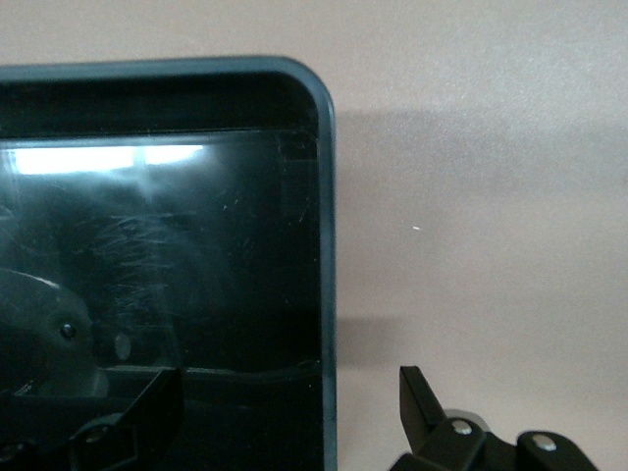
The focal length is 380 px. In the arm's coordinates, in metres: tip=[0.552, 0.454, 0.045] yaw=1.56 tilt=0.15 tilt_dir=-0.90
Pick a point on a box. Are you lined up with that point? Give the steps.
Box: at (326, 196)
Going straight down, the gripper lands at: (304, 333)
Gap right in the picture ≈ 0.012 m
Gap up in the picture ≈ 0.073 m
Picture right, in the arm's axes = (cos(yaw), sin(yaw)) = (cos(1.56), sin(1.56)) = (0.011, 1.000)
Picture up, in the arm's axes = (-sin(yaw), cos(yaw)) = (-1.000, 0.011)
Move = gap right × picture right + gap up × picture up = 0.012 × (0.011, 1.000) + 0.073 × (-1.000, 0.011) = (-0.073, 0.013) m
Goal = tip + move = (0.552, 0.454) + (-0.073, 0.013) = (0.479, 0.467) m
Distance to move = √((-0.073)² + 0.013²) = 0.074 m
Lined up (within 0.02 m)? 0.074 ≥ 0.02, so no
